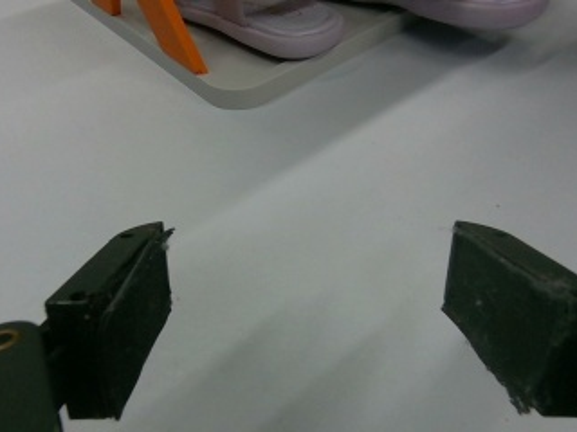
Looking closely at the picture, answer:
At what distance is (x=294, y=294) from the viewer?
13.9 centimetres

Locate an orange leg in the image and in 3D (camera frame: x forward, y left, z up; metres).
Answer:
(166,31), at (0.209, 0.066, 0.100)

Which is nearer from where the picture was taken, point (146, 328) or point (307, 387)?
point (146, 328)

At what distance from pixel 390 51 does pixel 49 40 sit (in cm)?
23.4

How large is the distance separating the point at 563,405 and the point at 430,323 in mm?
62

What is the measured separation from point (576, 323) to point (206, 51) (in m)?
0.223

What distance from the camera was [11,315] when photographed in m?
0.134

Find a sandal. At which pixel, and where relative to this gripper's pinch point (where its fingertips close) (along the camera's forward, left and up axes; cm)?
(274, 22), offset (10.1, 1.4, 11.4)

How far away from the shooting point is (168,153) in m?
0.188

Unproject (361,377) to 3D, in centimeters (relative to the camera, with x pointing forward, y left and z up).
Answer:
(12.1, -2.2, -5.0)

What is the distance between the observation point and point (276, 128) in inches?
7.82

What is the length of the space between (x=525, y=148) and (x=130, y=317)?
0.617 feet

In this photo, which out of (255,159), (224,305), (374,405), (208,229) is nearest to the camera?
(374,405)

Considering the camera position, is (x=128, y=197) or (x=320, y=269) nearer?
(x=320, y=269)

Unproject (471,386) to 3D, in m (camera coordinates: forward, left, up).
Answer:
(0.119, -0.055, -0.051)

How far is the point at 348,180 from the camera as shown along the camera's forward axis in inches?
6.85

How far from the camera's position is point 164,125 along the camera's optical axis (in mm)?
203

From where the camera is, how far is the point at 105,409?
6.6cm

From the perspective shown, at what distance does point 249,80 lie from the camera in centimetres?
20.9
